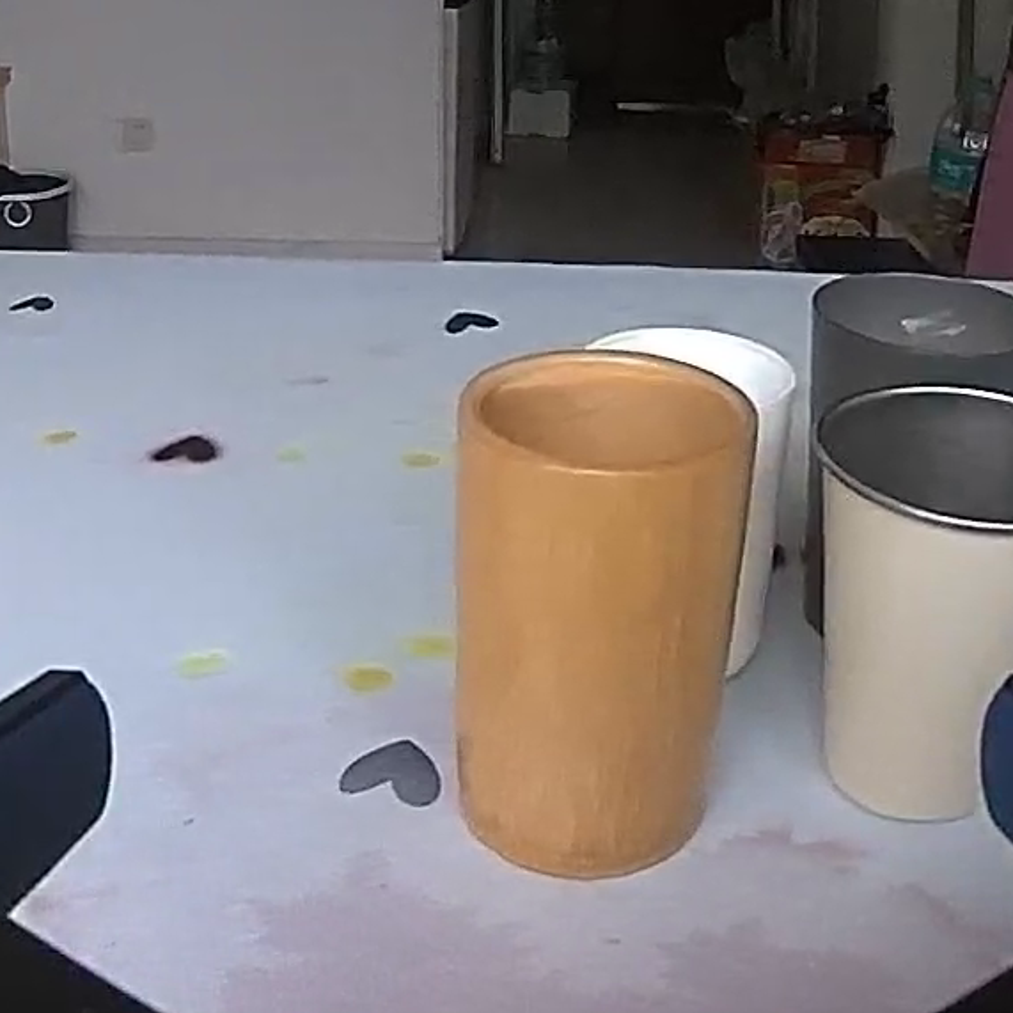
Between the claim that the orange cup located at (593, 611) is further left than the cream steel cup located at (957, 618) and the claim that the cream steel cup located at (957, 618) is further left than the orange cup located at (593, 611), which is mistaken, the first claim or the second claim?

the second claim

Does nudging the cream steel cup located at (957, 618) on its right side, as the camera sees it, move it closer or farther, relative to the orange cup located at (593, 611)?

closer

